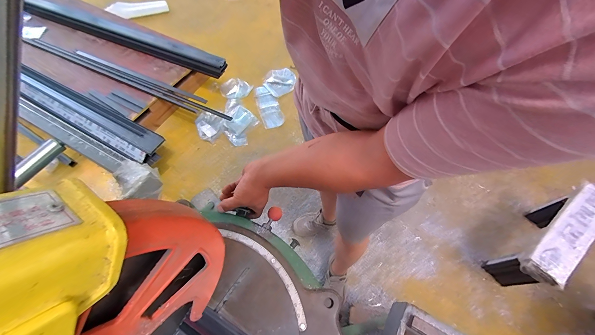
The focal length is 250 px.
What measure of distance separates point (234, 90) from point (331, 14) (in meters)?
1.501

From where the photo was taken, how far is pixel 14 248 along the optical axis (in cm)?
9.1

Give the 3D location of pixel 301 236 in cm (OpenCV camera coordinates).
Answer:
(1.8, 33.7, 123.3)

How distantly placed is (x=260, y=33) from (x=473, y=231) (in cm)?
187.2

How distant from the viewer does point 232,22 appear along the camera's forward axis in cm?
193.4

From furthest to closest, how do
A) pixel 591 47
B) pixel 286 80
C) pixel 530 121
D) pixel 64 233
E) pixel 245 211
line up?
pixel 286 80, pixel 245 211, pixel 530 121, pixel 591 47, pixel 64 233

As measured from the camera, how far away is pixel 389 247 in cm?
123.0

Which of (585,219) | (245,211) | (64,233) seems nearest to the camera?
(64,233)

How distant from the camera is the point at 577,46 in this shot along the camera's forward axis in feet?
0.418

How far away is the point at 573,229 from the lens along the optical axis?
0.938 metres

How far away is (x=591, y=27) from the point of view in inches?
4.67

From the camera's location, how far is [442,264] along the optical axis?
1185mm

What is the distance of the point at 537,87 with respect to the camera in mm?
144

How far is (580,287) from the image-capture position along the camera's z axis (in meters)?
1.133

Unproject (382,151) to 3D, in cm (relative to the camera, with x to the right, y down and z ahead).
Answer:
(10.8, -2.0, 31.9)

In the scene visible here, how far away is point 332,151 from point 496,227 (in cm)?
127.9

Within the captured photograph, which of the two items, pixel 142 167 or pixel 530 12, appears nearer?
pixel 530 12

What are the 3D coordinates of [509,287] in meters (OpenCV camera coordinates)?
(0.933, 0.528, 1.109)

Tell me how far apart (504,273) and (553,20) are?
128.7 cm

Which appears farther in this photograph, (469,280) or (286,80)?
(286,80)

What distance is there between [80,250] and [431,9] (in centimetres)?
23.6

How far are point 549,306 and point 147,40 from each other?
242.4 cm

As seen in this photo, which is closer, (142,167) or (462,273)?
(142,167)
